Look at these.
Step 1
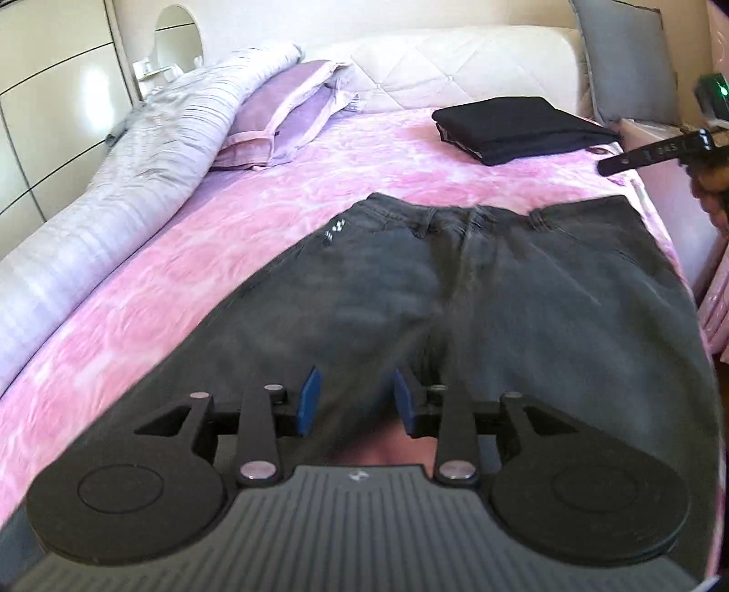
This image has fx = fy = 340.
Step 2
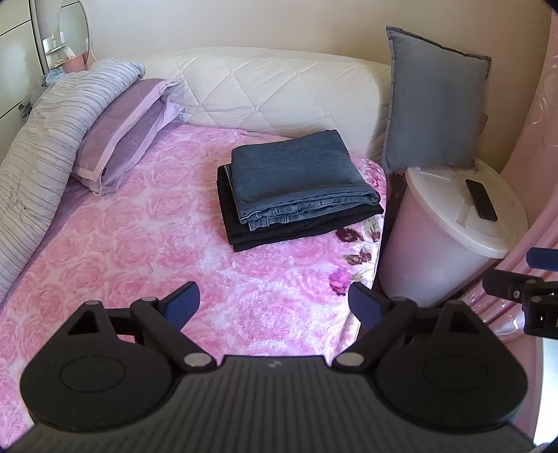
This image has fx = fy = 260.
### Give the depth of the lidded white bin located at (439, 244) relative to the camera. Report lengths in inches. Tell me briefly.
Roughly 27.8 inches from the viewpoint.

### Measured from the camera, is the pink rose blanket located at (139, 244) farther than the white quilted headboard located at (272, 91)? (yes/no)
No

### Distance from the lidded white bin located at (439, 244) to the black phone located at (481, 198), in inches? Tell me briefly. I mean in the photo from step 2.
Close to 10.2 inches.

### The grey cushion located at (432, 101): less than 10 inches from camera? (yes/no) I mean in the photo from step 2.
No

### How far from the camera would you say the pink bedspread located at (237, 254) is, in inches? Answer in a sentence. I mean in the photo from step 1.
I'd say 18.3 inches.

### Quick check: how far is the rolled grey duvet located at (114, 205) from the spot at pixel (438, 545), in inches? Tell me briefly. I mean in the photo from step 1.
roughly 28.4 inches

